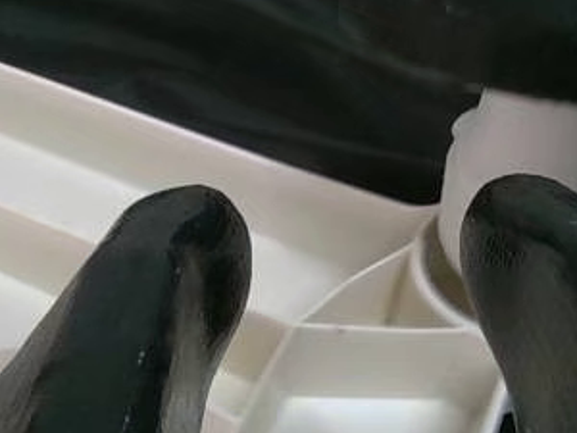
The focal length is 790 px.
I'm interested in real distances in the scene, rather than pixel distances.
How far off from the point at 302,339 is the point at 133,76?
160mm

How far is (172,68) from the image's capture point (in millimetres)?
310

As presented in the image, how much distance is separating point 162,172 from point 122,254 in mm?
175

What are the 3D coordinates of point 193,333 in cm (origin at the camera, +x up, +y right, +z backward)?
(-1.2, -1.0, -8.0)

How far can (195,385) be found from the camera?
83mm

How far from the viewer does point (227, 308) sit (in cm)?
9.8

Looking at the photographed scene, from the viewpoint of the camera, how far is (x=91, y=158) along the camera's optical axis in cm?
25.3

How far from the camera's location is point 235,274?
0.098m

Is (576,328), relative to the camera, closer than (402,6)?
Yes

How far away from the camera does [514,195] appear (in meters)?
0.090

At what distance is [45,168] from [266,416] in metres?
0.116

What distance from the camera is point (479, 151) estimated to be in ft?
0.571

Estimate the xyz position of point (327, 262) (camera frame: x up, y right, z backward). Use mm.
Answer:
(-14, 12, -238)

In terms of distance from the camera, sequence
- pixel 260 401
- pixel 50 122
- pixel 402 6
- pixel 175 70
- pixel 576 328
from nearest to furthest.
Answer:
1. pixel 576 328
2. pixel 402 6
3. pixel 260 401
4. pixel 50 122
5. pixel 175 70

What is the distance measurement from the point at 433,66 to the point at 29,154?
160mm

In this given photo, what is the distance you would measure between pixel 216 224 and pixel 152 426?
33mm

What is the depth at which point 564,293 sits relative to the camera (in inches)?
2.84

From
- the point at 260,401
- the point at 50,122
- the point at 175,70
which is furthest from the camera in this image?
the point at 175,70

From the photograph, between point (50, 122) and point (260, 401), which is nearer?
point (260, 401)

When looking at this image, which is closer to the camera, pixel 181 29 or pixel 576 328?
pixel 576 328

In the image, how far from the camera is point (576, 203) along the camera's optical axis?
0.275 feet

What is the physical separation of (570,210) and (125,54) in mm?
259

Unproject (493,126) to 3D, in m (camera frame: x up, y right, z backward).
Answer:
(0.020, 0.045, -0.169)
